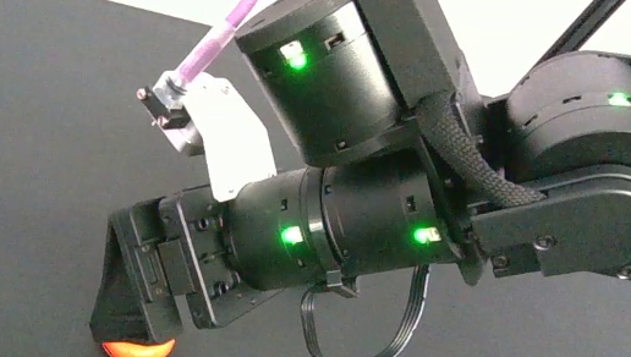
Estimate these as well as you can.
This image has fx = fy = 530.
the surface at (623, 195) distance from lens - 16.5 cm
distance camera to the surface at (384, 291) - 49.2 cm
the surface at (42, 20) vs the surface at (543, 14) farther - the surface at (543, 14)
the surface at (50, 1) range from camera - 55.3 cm
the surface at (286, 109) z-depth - 19.8 cm
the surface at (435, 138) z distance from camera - 18.9 cm
